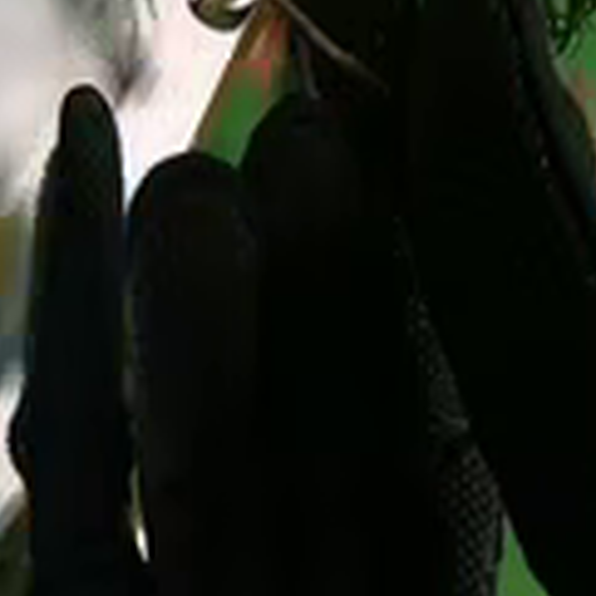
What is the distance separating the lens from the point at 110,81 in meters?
0.23

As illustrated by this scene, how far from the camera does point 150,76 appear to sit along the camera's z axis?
0.27 meters

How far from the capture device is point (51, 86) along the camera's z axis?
194mm

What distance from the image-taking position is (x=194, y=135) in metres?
0.39

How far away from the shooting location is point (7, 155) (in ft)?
0.62

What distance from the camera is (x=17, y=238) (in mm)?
178

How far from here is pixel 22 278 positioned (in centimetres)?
17.6
